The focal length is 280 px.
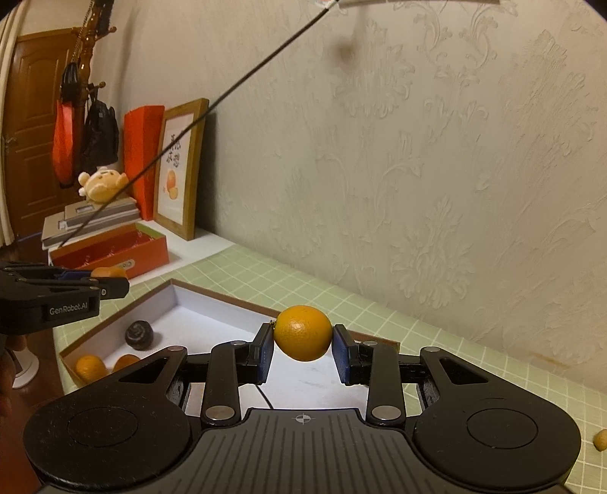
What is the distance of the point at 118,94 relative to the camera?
1.087m

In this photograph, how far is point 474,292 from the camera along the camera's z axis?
35.5cm

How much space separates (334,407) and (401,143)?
1.152 ft

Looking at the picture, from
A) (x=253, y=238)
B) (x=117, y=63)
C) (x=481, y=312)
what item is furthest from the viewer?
(x=117, y=63)

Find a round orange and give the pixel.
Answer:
[302, 333]

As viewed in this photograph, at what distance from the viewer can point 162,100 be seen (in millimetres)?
764

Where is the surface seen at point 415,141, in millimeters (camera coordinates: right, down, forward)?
(156, -169, 349)

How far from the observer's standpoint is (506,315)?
0.328 metres

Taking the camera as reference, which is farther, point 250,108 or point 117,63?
point 117,63

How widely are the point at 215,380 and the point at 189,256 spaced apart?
555 millimetres

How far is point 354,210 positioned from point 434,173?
0.484 ft

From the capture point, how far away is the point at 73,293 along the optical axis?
129mm

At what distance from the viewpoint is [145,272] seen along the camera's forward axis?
0.500 m

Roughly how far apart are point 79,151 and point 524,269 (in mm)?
1534

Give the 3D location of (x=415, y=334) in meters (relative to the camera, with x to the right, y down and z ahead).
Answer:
(0.157, 0.100, 0.367)

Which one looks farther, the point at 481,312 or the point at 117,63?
the point at 117,63

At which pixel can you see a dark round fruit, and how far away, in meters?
[139,334], 0.308 meters

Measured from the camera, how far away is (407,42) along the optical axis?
29.5 cm

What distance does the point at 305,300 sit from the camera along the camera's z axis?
17.21 inches
